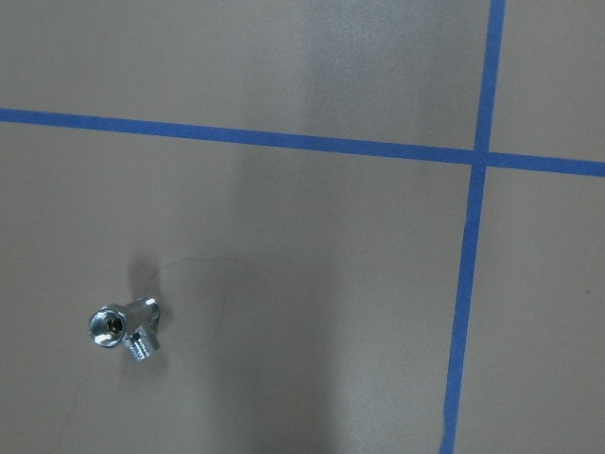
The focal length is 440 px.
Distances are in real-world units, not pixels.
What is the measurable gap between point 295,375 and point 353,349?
46mm

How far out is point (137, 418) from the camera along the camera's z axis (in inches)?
12.96

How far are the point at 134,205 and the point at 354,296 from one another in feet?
0.581

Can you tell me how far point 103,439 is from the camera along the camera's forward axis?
33.2 cm

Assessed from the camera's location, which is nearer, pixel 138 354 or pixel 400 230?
pixel 138 354

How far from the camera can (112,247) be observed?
0.330m

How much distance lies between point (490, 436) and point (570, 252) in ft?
0.461

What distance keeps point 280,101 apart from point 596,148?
222 mm

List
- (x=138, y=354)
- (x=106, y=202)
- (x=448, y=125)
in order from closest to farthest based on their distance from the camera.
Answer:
(x=138, y=354)
(x=448, y=125)
(x=106, y=202)

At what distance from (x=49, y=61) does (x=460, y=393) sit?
39.2 cm

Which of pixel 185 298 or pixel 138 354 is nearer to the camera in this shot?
pixel 138 354

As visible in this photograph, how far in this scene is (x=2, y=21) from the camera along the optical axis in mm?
336

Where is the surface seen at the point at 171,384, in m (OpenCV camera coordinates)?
(-0.098, 0.119, 0.327)

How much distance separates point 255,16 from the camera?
318 millimetres

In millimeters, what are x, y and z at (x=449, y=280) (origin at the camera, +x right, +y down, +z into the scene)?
(103, 39, 307)

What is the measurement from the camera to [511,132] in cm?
30.2

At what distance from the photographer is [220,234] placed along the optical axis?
32.2cm

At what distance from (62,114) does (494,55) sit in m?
0.320

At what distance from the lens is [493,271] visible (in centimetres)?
30.5

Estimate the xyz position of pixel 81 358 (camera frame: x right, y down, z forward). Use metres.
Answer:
(-0.169, 0.102, 0.333)

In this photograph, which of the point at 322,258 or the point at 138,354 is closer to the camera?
the point at 138,354

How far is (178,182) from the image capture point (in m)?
0.325

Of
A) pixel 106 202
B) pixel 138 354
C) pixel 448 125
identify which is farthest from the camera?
pixel 106 202
